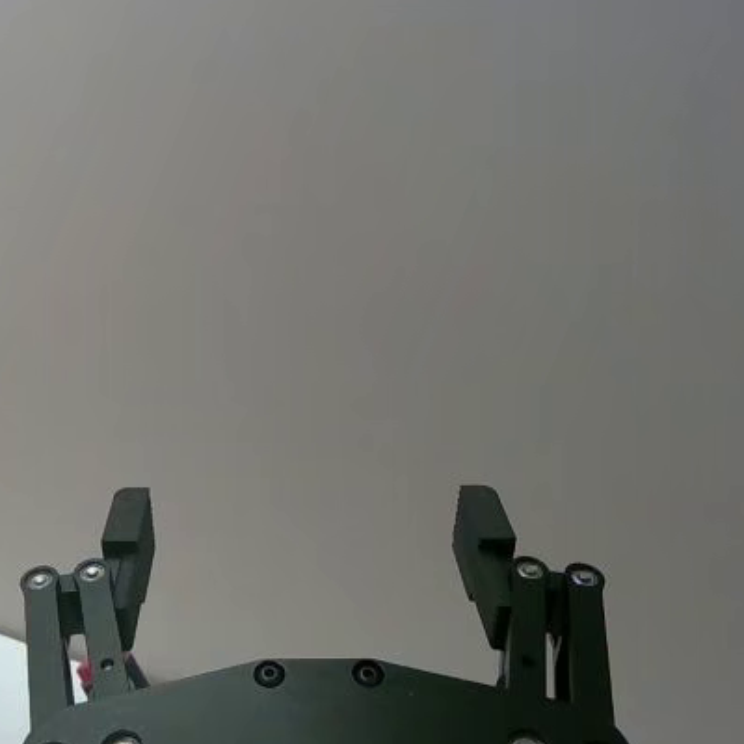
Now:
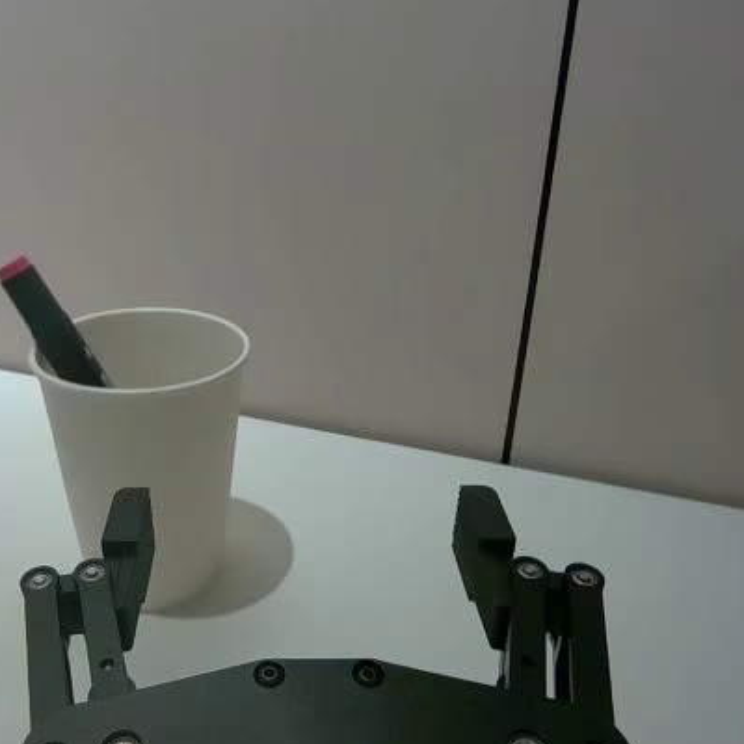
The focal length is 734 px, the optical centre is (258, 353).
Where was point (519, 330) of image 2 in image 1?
out of view
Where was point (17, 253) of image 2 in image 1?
hidden
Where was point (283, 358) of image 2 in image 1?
hidden
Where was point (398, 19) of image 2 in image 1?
[631, 240]
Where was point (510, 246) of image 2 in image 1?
out of view
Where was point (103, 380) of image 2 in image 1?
out of view
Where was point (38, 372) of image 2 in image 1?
out of view
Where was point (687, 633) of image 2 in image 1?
out of view
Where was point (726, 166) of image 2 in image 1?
out of view
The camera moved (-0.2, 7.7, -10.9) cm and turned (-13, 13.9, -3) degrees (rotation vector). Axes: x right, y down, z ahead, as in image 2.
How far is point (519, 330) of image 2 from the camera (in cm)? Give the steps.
Same point in image 1: out of view, so can't triangulate
Depth ~ 40.5 cm
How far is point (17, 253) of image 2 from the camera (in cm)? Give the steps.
Same point in image 1: hidden, so can't triangulate
Depth ~ 51.5 cm
